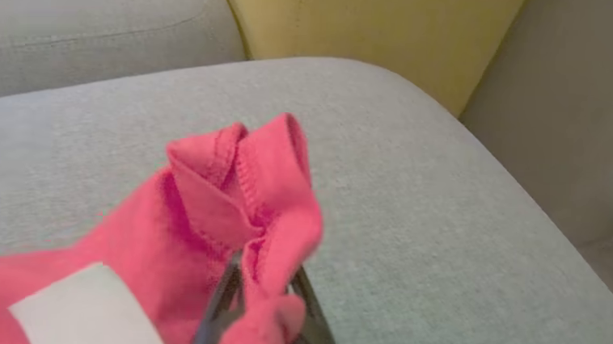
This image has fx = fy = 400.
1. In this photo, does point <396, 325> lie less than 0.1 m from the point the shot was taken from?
No
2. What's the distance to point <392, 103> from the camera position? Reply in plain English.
The camera is separated from point <392, 103> by 0.300 m.
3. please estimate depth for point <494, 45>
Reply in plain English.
Seen from the camera, point <494, 45> lies at a depth of 0.516 m.
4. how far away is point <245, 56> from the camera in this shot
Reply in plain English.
The scene depth at point <245, 56> is 0.472 m.
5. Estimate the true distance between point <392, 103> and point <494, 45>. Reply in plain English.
Measured point to point, point <392, 103> and point <494, 45> are 0.285 m apart.
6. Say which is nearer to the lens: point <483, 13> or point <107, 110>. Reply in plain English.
Of point <483, 13> and point <107, 110>, the shallower in depth is point <107, 110>.
